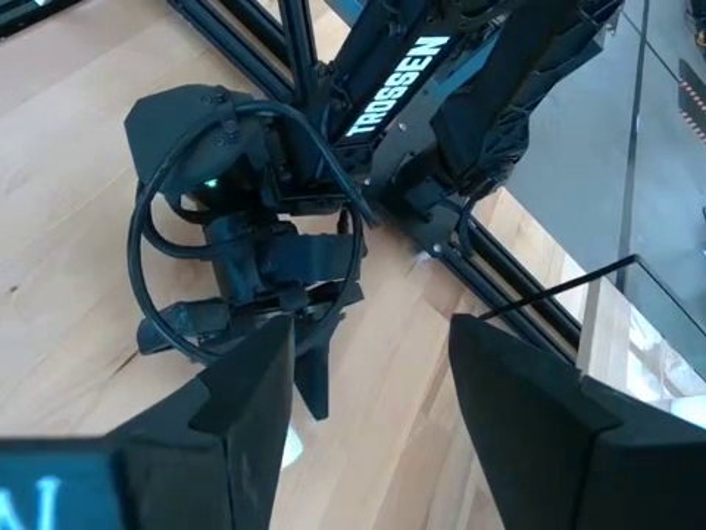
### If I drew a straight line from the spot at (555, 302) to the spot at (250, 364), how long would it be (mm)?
596 mm.

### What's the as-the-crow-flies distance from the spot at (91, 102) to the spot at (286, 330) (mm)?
376 mm.

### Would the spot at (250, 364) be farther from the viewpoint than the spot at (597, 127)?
No.

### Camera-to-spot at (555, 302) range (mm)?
608 mm.

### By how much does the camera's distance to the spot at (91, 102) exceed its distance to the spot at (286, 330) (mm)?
280 mm.

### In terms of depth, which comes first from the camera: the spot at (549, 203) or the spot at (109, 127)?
The spot at (109, 127).

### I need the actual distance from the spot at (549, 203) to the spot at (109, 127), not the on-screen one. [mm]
2446 mm.

